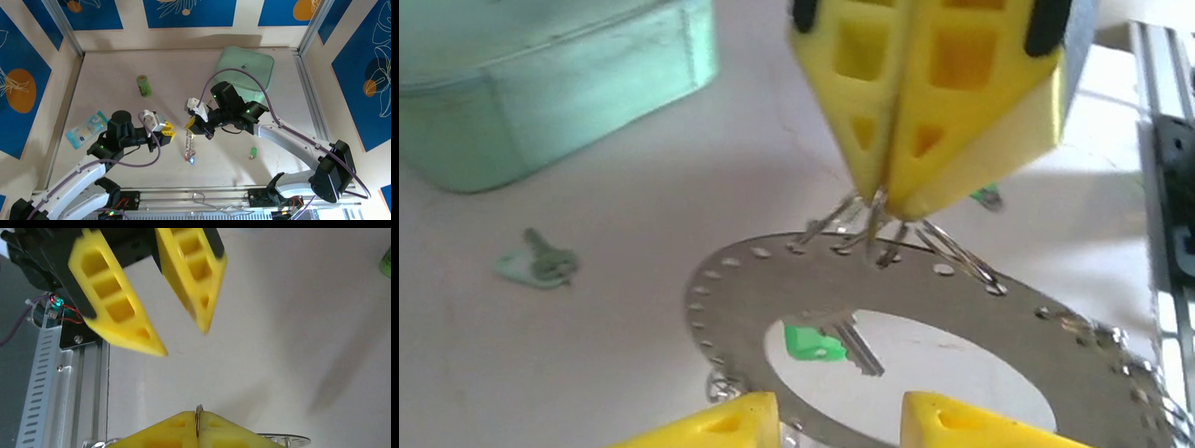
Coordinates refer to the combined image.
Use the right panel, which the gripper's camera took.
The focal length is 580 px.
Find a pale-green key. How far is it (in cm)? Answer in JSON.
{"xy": [536, 263], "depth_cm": 35.4}
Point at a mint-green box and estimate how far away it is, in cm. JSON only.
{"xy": [521, 47], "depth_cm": 37.4}
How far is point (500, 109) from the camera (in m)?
0.372
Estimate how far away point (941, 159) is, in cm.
9.8
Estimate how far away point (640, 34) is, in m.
0.428
